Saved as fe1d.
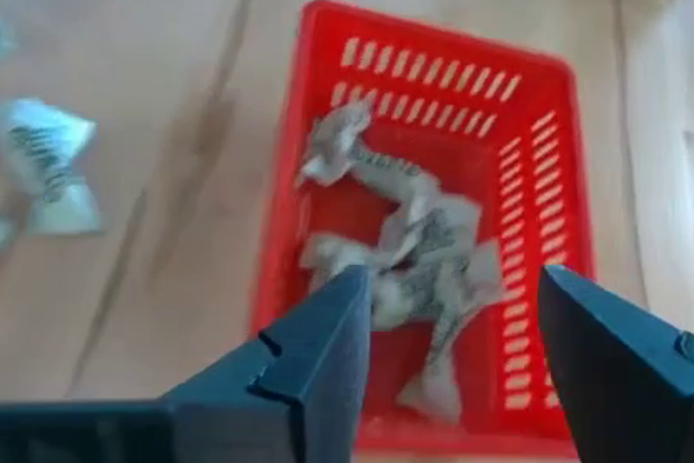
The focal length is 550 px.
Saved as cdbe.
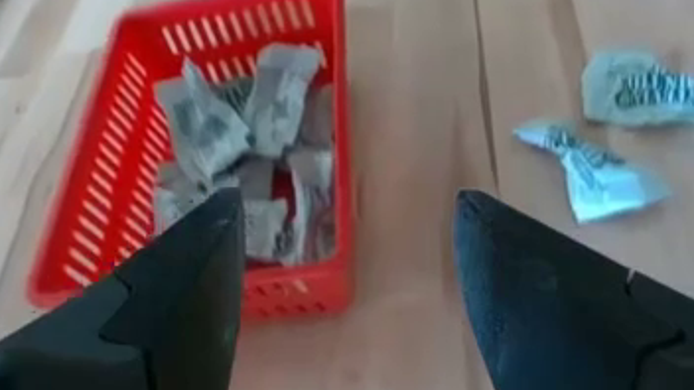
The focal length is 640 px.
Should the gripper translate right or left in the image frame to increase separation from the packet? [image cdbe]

Left.

